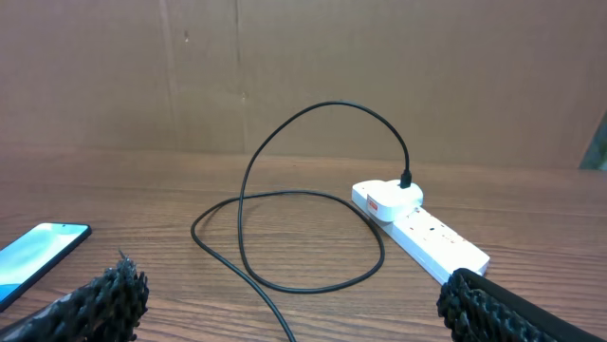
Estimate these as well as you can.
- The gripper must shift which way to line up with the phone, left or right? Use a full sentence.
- In this image, the phone sits on the gripper's left.
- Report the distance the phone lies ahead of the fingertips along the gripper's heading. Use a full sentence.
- The remaining forward travel before the fingers are even with the phone is 22.0 cm.
